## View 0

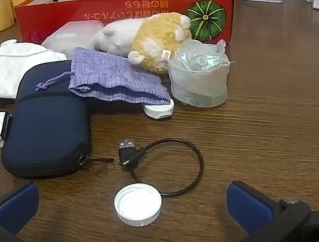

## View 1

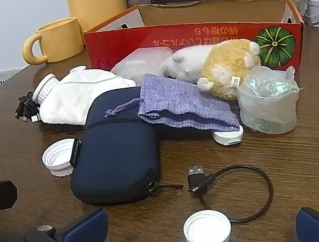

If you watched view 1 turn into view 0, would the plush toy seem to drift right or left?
left
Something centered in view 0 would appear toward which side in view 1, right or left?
right
